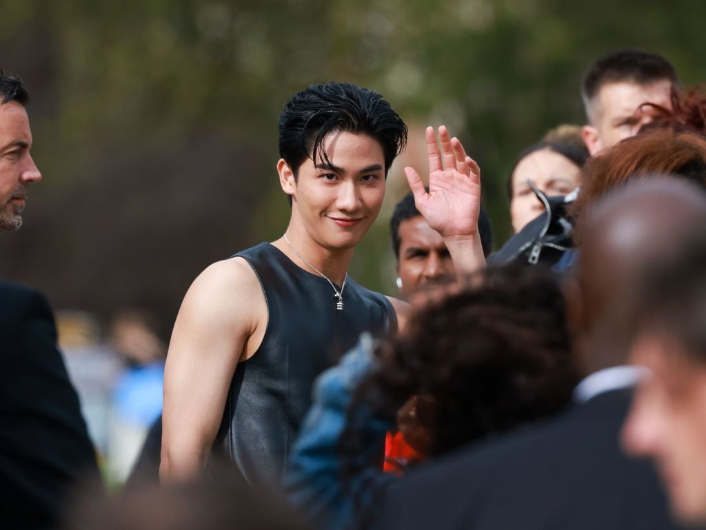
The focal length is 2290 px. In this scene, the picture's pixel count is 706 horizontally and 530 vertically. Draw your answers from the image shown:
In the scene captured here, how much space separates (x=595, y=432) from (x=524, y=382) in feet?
1.80

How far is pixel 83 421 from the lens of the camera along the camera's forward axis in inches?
201

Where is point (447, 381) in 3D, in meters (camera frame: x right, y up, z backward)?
(0.17, -0.21, -4.20)

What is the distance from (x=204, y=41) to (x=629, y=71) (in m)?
22.3

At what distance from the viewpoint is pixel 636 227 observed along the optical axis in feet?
11.5

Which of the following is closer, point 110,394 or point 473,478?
point 473,478

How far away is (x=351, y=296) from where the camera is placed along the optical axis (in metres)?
7.86

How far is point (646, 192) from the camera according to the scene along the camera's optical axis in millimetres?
3627

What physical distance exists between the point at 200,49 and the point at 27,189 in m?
25.6

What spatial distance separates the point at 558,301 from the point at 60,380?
1.19m

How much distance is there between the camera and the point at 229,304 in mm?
6937

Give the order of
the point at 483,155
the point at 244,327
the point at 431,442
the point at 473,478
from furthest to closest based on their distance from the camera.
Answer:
1. the point at 483,155
2. the point at 244,327
3. the point at 431,442
4. the point at 473,478

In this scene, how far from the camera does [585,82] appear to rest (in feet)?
38.4

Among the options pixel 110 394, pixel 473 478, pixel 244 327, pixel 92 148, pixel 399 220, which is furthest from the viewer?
pixel 92 148

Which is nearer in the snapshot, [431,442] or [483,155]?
[431,442]

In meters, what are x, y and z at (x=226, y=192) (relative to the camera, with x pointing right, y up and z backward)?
(-2.83, 1.62, -51.34)

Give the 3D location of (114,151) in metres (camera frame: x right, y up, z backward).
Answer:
(-5.10, 2.43, -48.97)

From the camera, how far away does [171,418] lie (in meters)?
6.89

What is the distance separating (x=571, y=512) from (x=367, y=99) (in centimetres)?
445

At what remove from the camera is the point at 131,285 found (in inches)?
2172

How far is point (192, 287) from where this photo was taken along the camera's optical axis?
7.03m

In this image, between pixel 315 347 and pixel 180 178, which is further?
pixel 180 178

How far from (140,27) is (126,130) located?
12013 millimetres
